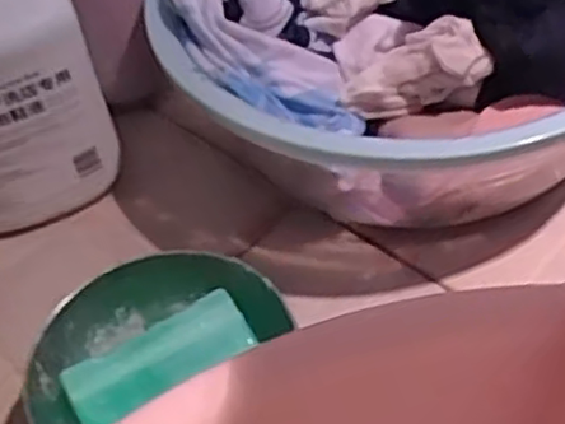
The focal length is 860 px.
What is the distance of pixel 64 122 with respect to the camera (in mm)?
613

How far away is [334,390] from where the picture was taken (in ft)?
1.179

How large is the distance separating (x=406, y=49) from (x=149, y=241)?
0.240m

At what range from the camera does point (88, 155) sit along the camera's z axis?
644mm

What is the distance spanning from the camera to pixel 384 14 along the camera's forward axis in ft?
2.067

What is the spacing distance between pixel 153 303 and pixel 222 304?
0.051m

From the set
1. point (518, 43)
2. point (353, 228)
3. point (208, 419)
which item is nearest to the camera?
point (208, 419)

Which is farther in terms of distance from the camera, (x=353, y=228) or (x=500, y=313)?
(x=353, y=228)

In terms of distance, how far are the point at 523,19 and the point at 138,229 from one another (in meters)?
0.323

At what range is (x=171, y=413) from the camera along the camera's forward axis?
1.151 feet

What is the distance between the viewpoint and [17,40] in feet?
1.942

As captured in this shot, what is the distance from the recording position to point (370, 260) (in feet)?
2.018

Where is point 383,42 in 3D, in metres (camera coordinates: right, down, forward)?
(0.074, -0.124, 0.620)

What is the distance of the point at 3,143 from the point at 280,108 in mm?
194

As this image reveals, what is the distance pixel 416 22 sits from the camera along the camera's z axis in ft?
2.078

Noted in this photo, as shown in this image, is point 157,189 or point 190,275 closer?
point 190,275

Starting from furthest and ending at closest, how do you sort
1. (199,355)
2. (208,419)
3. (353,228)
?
1. (353,228)
2. (199,355)
3. (208,419)

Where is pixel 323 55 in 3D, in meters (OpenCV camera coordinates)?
(0.030, -0.112, 0.611)

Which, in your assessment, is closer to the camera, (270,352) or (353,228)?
(270,352)

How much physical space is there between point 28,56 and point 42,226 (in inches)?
5.93

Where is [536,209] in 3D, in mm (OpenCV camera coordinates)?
(183, -2, 611)

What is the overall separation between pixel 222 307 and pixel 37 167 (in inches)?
7.70

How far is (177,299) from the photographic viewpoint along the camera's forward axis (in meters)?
0.553
